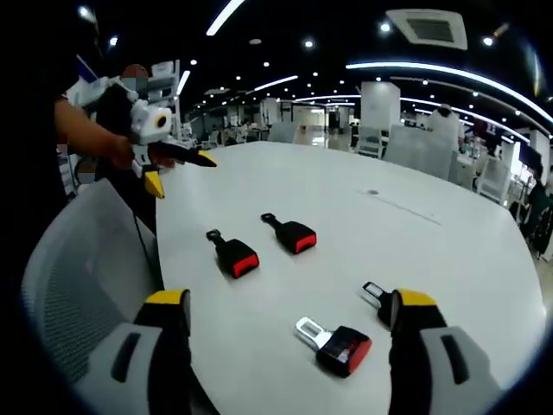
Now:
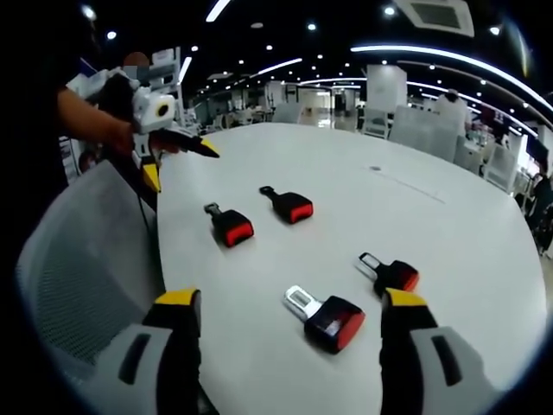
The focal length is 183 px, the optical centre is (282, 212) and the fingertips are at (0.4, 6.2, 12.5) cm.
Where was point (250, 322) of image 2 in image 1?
[263, 353]
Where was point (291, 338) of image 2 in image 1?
[304, 366]
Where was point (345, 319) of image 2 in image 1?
[354, 346]
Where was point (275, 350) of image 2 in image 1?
[289, 378]
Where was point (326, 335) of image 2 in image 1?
[338, 362]
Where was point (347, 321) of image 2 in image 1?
[356, 348]
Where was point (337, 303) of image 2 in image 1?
[346, 332]
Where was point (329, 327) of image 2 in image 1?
[341, 355]
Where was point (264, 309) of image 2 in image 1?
[276, 340]
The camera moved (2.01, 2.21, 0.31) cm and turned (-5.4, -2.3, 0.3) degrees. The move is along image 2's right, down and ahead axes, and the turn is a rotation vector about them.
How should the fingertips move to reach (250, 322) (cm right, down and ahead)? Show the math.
In image 1: (263, 353)
Lens distortion: large, but it mostly cancels out here
With the camera's turn undone = (263, 353) rotated by (5.4, 2.3, -0.3) degrees = (272, 327)
Disparity in x = 272 - 250 = 22 px
Pixels from centre = 272 - 282 = -10 px
Depth = (focal length × move right - pixels from centre × move ahead) / disparity = (183 × 2.01 - (-10) × 0.31) / 22 = (367.83 - (-3.1)) / 22 = 370.93 / 22 = 16.9 cm
Right of the camera ≈ -3.5 cm
Down from the camera ≈ 12.0 cm
Offset = (right, down, depth) - fingertips = (-3.5, 12.0, 16.9) - (0.4, 6.2, 12.5) = (-3.9, 5.8, 4.4) cm
Between the fingers? no
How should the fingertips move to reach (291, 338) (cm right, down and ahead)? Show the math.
In image 1: (304, 366)
Lens distortion: too large to triangulate
Depth by eye ≈ 15.1 cm
Right of the camera ≈ 0.9 cm
Down from the camera ≈ 12.6 cm
Offset = (right, down, depth) - fingertips = (0.9, 12.6, 15.1) - (0.4, 6.2, 12.5) = (0.5, 6.4, 2.6) cm
Between the fingers? no
